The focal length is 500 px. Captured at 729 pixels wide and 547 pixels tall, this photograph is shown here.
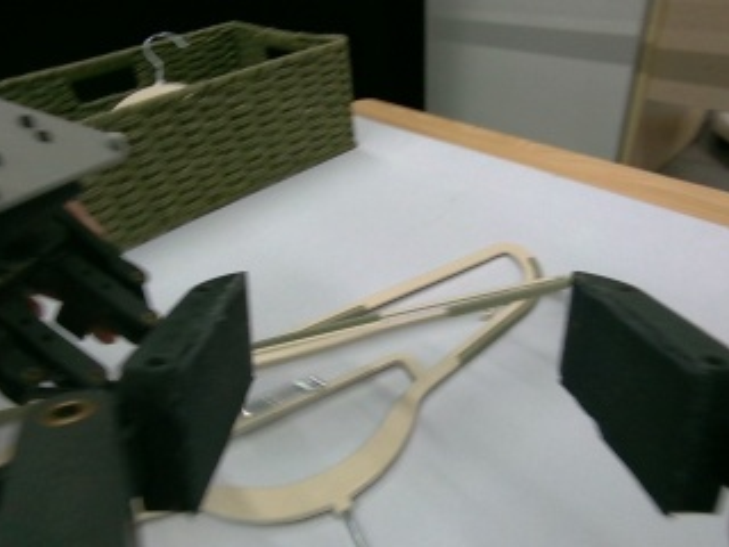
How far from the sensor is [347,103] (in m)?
0.551

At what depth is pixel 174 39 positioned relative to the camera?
2.093ft

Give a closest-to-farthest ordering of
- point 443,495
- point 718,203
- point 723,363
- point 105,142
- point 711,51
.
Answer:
point 723,363, point 105,142, point 443,495, point 718,203, point 711,51

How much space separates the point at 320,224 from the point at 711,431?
40.0 centimetres

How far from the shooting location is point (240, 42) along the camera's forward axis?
0.676 meters

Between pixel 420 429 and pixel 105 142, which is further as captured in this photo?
pixel 420 429

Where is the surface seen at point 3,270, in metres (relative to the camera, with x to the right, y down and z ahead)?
(-0.141, -0.001, 0.192)

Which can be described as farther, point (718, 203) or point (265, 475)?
point (718, 203)

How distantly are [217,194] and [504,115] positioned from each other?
1.415m

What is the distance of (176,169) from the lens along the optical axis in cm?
45.6

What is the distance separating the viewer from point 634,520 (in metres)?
0.218

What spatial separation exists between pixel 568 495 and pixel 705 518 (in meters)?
0.056

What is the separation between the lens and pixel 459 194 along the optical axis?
1.528 ft

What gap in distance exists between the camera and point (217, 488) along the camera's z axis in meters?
0.251

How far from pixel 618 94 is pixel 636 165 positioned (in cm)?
24.6

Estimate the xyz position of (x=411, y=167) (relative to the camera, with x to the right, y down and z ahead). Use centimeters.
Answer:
(5.0, -11.2, 52.5)

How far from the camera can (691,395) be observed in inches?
2.68

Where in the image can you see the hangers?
[418, 308]
